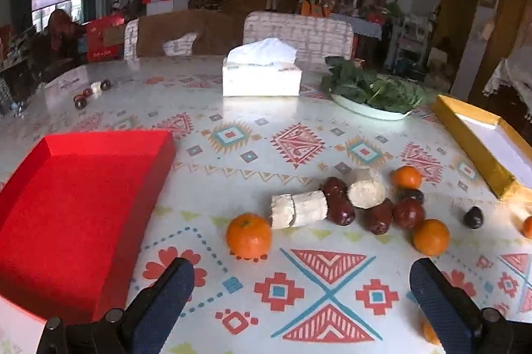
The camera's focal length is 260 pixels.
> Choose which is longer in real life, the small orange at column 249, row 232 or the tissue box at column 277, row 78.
tissue box
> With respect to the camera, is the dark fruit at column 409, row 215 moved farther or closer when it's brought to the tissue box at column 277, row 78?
farther
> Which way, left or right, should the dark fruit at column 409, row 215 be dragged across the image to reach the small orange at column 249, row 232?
left
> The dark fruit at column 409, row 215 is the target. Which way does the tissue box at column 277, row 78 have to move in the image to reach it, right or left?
right
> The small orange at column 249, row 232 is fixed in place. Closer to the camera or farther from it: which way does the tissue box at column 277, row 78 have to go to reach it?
closer
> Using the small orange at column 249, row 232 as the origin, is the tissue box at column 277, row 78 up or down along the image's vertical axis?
up
